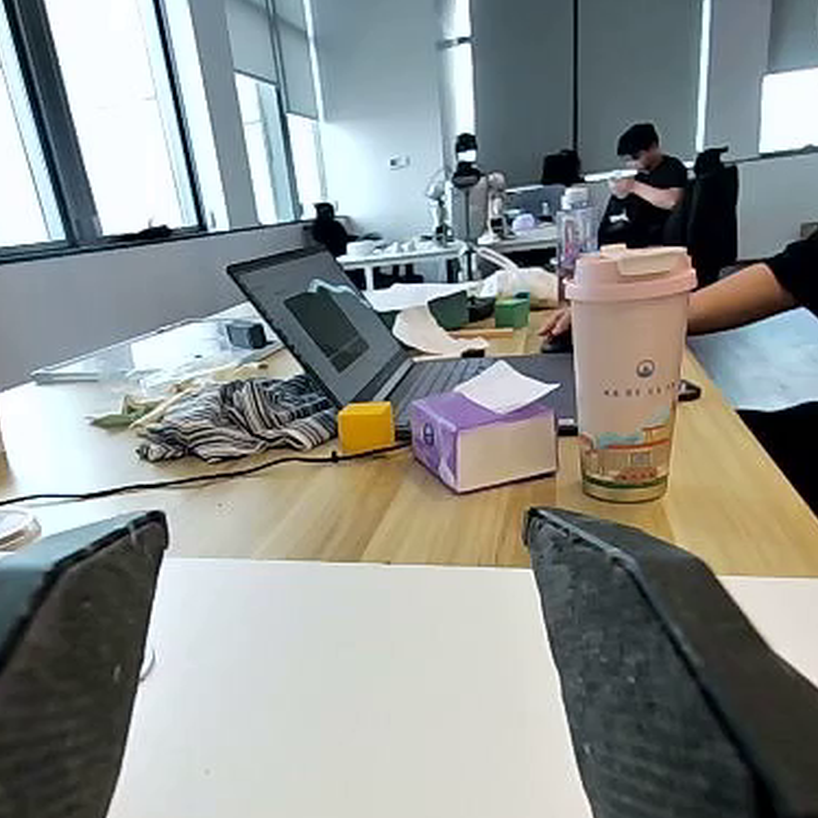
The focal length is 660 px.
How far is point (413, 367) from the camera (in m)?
1.076
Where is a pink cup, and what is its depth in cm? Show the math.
Position in the image: (629, 297)
Edge pixels: (625, 502), (633, 252)
Size in pixels = sqrt((633 - 625)**2 + (502 - 252)**2) = 250 px
True size ~ 18.6 cm
Distance = focal length * true size / size in pixels = 660 * 18.6 / 250 = 49.1 cm
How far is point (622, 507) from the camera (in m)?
0.523
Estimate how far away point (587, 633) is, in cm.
8.0
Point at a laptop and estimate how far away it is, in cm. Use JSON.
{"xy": [304, 293], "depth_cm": 91.6}
